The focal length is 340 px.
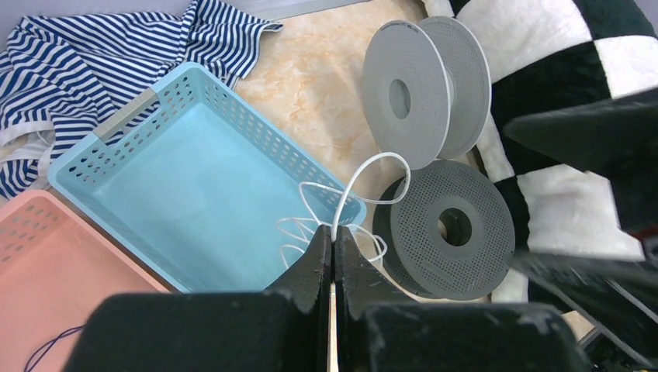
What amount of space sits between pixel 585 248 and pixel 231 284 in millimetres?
463

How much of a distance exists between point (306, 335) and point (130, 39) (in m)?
0.549

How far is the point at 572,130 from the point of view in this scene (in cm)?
18.6

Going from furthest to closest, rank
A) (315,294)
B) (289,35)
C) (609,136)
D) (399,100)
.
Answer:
(289,35), (399,100), (609,136), (315,294)

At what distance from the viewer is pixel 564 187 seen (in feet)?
1.485

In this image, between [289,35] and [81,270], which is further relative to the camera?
[289,35]

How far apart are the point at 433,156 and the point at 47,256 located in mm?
478

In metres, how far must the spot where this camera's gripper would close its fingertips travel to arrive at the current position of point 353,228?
0.269

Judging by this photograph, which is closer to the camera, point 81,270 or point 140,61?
point 81,270

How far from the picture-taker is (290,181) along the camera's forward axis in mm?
491

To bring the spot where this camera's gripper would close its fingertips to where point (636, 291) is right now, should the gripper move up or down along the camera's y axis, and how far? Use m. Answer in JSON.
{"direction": "down", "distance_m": 0.024}

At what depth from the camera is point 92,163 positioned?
1.256 feet

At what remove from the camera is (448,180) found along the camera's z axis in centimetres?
48.8

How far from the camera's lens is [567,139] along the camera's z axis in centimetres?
19.2

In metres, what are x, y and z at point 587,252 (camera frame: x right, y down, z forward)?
(0.329, 0.086, 0.431)

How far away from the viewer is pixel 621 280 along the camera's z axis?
13.4 centimetres

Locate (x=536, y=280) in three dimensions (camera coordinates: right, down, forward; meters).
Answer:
(0.094, 0.044, 0.154)

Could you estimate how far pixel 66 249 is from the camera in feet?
1.294

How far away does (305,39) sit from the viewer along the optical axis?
57.0cm

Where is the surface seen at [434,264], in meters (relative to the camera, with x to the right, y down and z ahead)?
(0.133, 0.105, 0.446)

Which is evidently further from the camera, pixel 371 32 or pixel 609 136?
pixel 371 32

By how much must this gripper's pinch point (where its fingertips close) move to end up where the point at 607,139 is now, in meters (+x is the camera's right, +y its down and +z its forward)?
(0.152, -0.046, 0.036)

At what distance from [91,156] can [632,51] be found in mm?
700

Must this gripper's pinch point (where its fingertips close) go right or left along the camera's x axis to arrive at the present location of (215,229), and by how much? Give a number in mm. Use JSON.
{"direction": "left", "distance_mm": 159}

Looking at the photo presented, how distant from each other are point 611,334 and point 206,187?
43.5 cm

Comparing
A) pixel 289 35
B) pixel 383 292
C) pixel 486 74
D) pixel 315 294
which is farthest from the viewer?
pixel 289 35

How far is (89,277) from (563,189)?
0.615m
